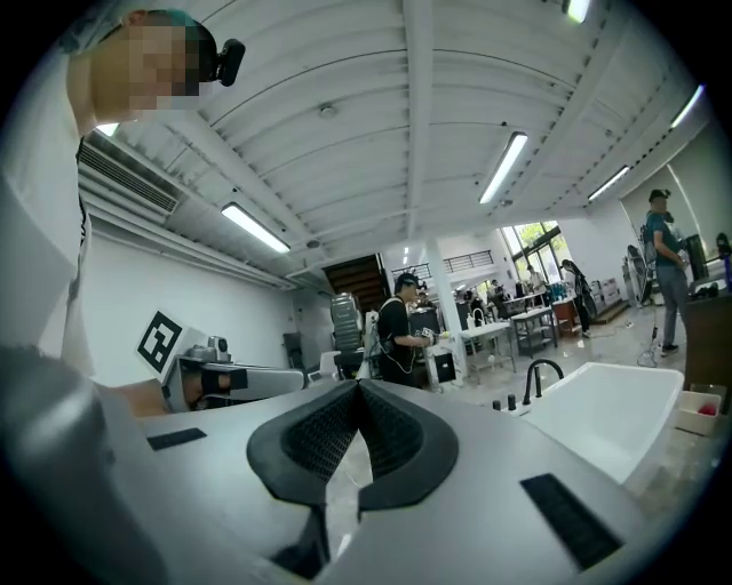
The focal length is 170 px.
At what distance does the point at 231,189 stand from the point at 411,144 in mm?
2014

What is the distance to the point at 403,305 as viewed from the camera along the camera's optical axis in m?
1.434

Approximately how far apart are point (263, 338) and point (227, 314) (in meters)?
0.958

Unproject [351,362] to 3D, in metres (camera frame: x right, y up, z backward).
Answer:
(-0.145, -1.089, -2.598)

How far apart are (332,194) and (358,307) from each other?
86.75 inches

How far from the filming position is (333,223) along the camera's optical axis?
2.677 meters

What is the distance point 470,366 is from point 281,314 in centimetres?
421.3

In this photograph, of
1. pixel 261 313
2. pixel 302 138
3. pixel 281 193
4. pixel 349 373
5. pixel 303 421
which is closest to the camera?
pixel 303 421

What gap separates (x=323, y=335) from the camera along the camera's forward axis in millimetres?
4355

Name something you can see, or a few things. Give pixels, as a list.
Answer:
- tub (605, 416)

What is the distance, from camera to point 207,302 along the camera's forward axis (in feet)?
7.268

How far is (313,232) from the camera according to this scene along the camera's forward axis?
2.805 m

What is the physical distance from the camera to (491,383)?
2007 mm

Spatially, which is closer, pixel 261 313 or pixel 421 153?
pixel 421 153

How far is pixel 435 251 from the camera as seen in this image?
9.981ft

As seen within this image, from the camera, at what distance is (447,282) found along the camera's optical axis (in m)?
2.892

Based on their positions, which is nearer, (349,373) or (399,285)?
(399,285)

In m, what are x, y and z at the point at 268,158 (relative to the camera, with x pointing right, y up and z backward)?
(-0.922, 1.346, -1.345)
